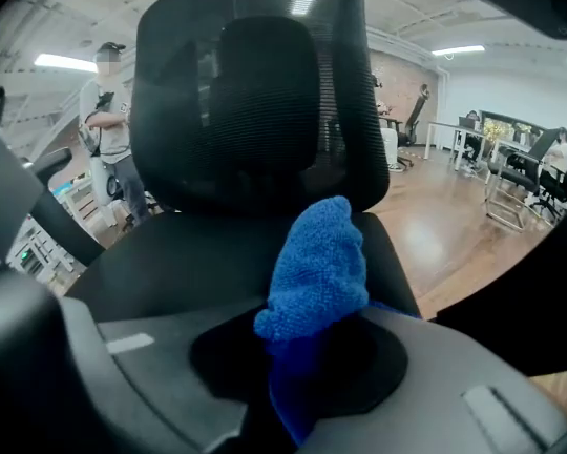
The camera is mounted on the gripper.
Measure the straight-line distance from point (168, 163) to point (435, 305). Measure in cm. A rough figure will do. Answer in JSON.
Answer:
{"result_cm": 107}
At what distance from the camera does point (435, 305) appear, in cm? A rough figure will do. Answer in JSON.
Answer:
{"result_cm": 51}
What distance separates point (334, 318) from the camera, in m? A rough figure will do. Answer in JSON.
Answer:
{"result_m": 0.07}
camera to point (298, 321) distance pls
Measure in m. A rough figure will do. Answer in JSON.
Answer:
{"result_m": 0.07}
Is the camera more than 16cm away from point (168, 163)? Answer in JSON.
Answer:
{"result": true}
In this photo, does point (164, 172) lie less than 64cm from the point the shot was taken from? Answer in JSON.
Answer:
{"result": true}
